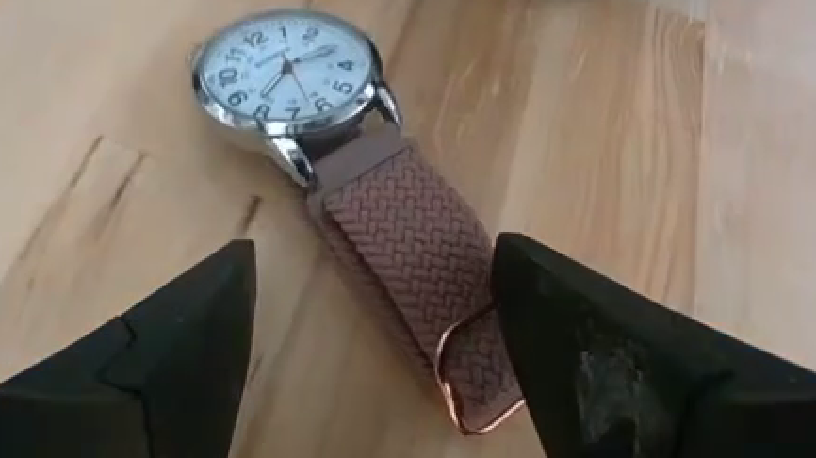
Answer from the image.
### Hey, is the hand aimed at the watch @ column 287, row 76 to within about 0.014m?
no

### how far in front of the tool tip is the watch @ column 287, row 76, along the approach
[metres] Tell me briefly.
The watch @ column 287, row 76 is 0.026m ahead.

